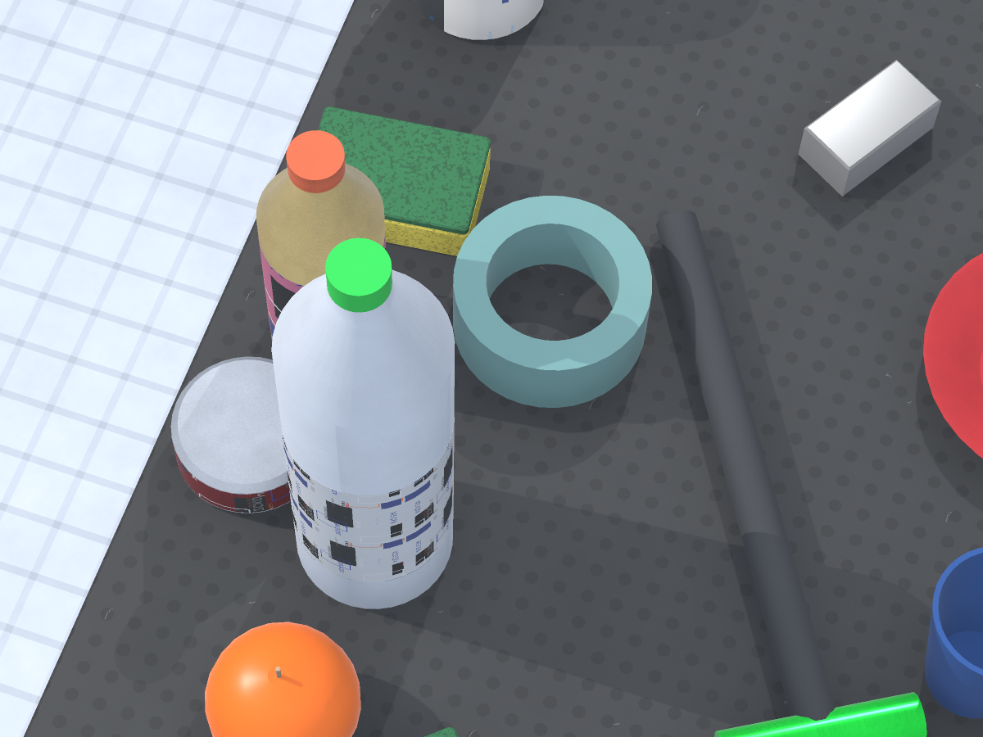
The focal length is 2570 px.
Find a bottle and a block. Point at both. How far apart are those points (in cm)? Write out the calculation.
Bottle: at (368, 427), depth ~ 121.6 cm
Block: at (869, 128), depth ~ 153.2 cm
Gap in the image plane ~ 33.1 cm
Depth gap = 153.2 - 121.6 = 31.6 cm
Straight-line distance = sqrt(gap in the image plane**2 + depth gap**2) = sqrt(33.1**2 + 31.6**2) = 45.8 cm
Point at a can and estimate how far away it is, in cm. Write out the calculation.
Position in the image: (233, 436)
Opposite edges: (217, 363), (236, 512)
Size in the image = sqrt((236 - 217)**2 + (512 - 363)**2) = 150 px
Real size ~ 8.5 cm
Depth = focal length * real size / size in the image = 2570 * 8.5 / 150 = 145.6 cm
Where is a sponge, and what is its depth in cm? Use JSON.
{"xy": [417, 175], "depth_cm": 151.0}
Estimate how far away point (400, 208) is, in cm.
150.0
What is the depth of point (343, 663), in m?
1.347
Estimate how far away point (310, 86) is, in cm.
243.8
